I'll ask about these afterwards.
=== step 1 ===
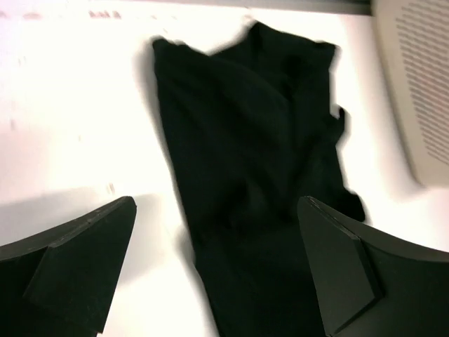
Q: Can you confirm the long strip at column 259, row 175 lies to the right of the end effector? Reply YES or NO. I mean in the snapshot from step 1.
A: YES
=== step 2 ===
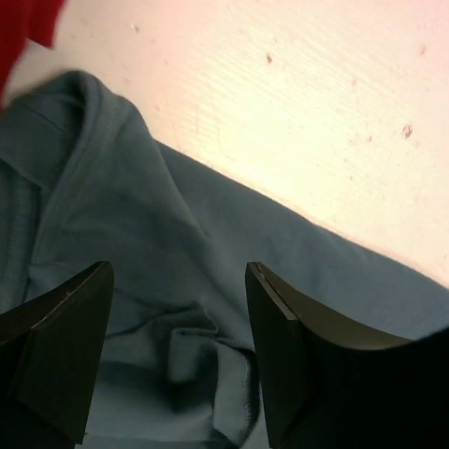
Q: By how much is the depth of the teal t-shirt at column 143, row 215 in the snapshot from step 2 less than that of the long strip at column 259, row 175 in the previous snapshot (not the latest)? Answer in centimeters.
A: 10.1 cm
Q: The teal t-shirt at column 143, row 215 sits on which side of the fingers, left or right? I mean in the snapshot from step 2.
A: left
